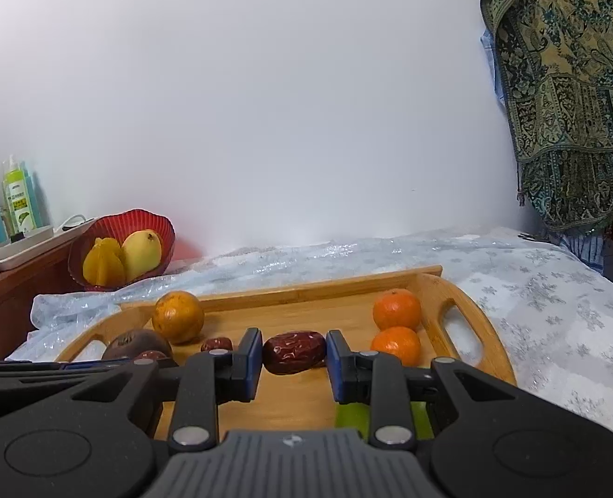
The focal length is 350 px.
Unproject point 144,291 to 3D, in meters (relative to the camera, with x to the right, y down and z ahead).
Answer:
(-0.246, 0.063, 0.482)

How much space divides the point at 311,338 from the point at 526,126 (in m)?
0.667

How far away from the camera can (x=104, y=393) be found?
0.072 metres

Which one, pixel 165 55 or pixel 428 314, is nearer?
pixel 428 314

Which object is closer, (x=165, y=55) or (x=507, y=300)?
(x=507, y=300)

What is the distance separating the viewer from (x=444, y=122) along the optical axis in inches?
24.60

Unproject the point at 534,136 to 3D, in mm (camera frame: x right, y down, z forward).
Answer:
(441, -217, 538)

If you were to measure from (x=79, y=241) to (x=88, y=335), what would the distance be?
389 millimetres

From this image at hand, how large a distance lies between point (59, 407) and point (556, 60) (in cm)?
74.6

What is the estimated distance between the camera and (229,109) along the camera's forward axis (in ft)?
2.124

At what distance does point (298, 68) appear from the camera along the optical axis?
2.016 ft

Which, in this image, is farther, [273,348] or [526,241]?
[526,241]

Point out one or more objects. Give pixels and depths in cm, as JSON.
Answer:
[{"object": "green apple", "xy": [351, 416], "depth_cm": 14.3}, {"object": "white tablecloth", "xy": [577, 328], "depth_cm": 24.5}]

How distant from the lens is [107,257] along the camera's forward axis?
1.656 ft

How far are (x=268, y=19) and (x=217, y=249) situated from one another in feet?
1.652

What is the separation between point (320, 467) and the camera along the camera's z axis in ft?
0.160

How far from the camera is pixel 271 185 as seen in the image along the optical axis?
691 mm

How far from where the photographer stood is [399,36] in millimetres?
578
